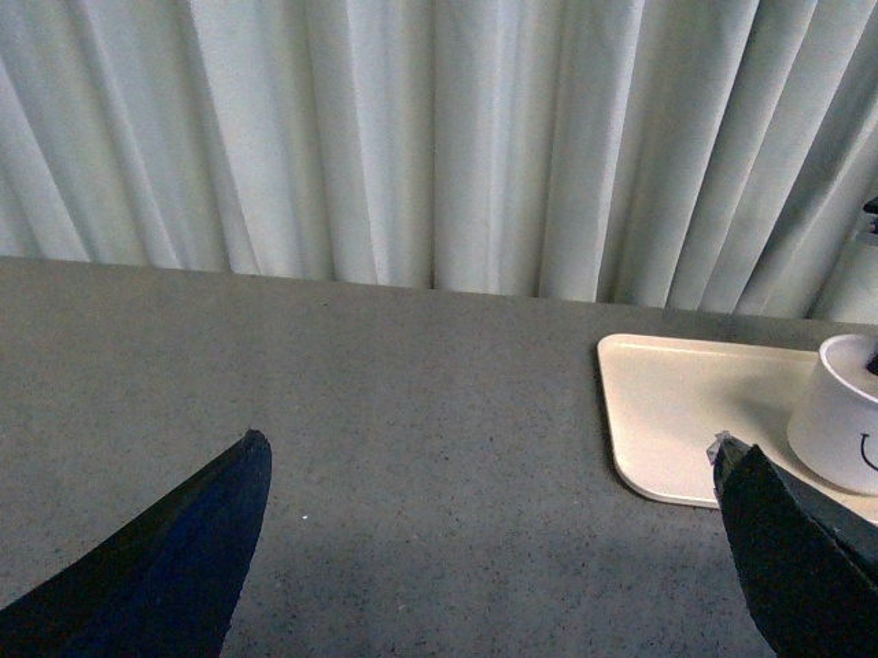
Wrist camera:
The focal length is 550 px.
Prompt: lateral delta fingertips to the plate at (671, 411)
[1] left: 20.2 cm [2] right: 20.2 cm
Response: 2

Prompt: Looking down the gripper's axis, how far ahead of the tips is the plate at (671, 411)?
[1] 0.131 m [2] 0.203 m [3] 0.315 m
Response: 3

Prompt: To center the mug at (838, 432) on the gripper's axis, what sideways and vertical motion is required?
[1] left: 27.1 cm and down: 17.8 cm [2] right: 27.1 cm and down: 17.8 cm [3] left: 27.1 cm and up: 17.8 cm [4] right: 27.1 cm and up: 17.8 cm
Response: 2

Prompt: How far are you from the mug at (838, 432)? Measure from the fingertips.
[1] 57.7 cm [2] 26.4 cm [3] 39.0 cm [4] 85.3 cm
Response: 3

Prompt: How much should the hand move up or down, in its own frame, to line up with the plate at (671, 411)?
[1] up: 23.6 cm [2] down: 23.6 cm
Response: 2

